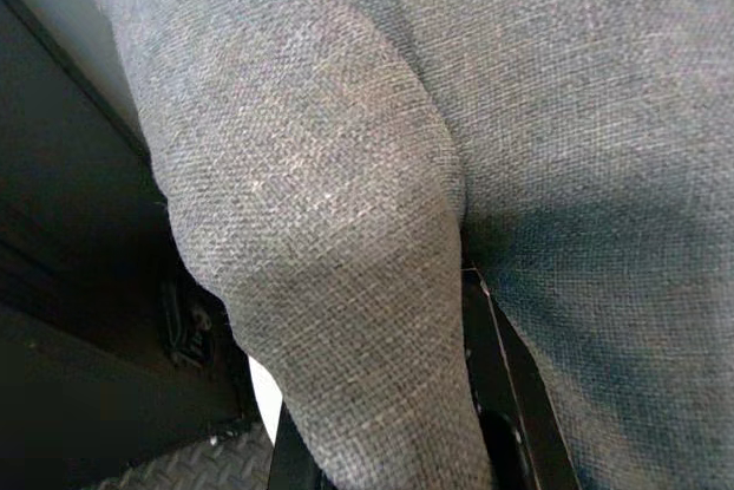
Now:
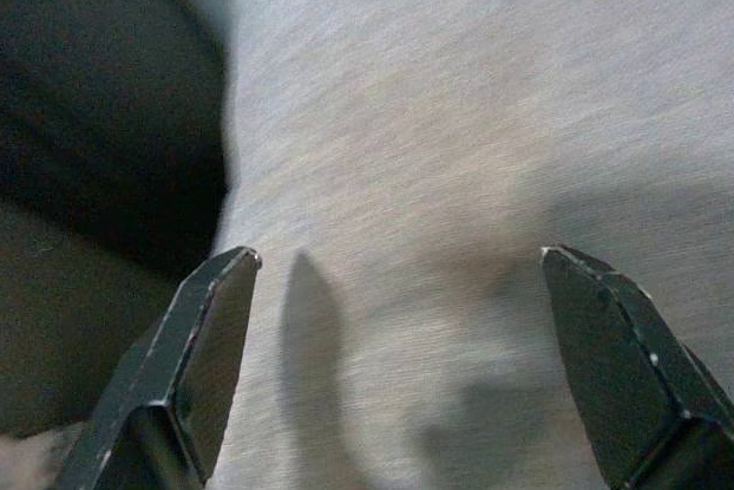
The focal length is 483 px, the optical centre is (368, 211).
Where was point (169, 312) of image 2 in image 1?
on the gripper
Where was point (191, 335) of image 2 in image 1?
on the gripper
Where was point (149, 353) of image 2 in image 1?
on the gripper
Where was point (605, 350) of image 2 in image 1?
on the gripper
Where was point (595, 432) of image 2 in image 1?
on the gripper
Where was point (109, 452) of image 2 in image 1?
on the gripper
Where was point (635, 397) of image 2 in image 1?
on the gripper
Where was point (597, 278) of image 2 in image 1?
on the gripper
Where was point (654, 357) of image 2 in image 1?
on the gripper
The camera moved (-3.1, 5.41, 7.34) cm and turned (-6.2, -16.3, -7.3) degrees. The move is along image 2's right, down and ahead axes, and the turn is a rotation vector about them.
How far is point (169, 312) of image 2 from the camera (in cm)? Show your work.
Same point in image 1: it moves with the camera, so can't triangulate
Depth by eye ≈ 7.7 cm
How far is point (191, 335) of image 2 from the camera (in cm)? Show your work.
Same point in image 1: it moves with the camera, so can't triangulate
Depth by eye ≈ 7.3 cm
